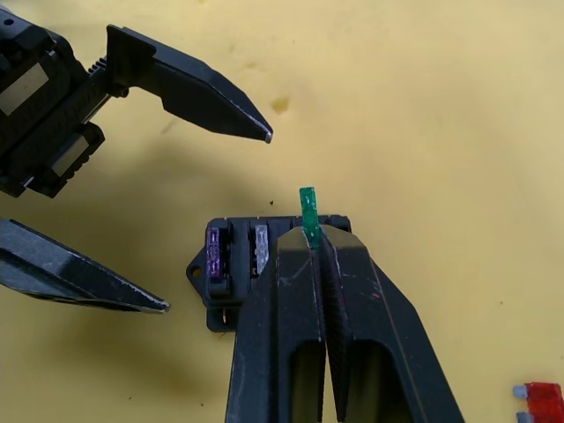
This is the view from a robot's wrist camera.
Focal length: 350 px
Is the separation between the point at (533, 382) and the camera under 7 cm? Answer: No
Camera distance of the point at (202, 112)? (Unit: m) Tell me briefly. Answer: The depth of the point at (202, 112) is 0.145 m.
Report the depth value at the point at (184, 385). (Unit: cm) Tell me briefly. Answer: Along the camera's viewing axis, the point at (184, 385) is 13.7 cm out.
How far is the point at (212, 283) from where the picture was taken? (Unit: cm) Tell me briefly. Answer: The z-distance from the camera to the point at (212, 283) is 12.9 cm.
